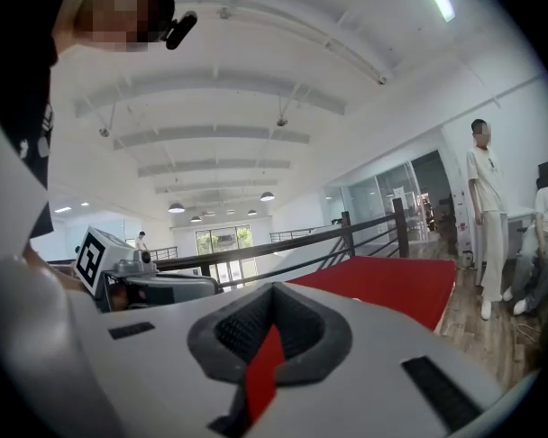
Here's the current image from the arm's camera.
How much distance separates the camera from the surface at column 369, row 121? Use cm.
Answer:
207.5 centimetres
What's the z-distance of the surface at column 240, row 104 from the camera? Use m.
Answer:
2.363 metres
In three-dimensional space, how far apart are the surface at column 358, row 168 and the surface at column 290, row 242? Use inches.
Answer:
112.4 inches
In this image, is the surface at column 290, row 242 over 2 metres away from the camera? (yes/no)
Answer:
No
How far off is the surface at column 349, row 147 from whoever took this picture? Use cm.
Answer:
273.8 centimetres
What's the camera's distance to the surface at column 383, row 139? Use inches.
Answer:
75.8 inches
